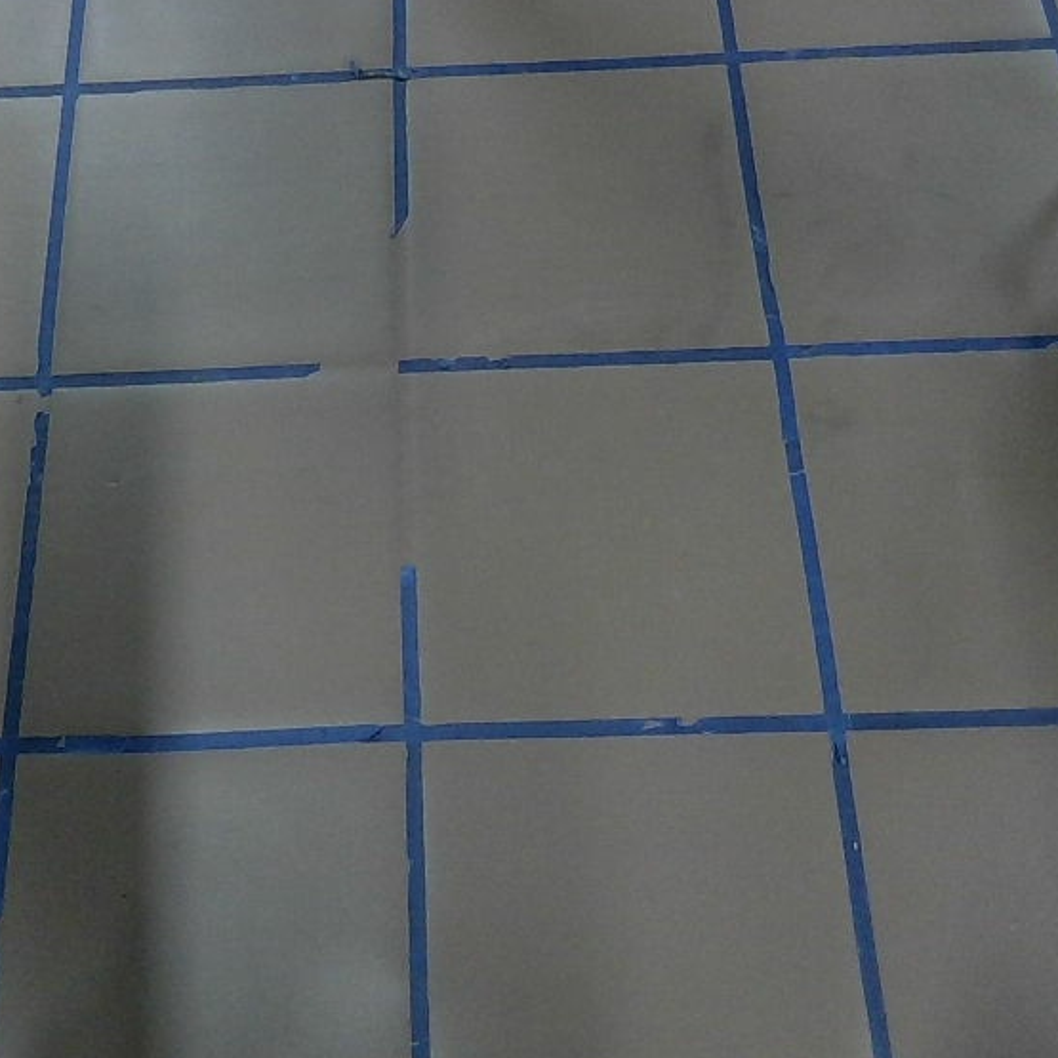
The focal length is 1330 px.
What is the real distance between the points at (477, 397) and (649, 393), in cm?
11.1
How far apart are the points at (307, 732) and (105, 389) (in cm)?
26.9
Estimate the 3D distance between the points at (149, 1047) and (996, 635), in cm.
54.0
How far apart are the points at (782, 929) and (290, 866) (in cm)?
27.5
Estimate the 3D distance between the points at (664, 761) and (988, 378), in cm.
33.0
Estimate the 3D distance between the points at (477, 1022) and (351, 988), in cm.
7.0
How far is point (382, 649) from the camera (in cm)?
80.5
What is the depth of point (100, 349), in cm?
90.4
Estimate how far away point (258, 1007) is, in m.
0.729
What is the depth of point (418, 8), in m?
1.002
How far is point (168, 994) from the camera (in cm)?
73.9
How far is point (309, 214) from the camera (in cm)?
93.9
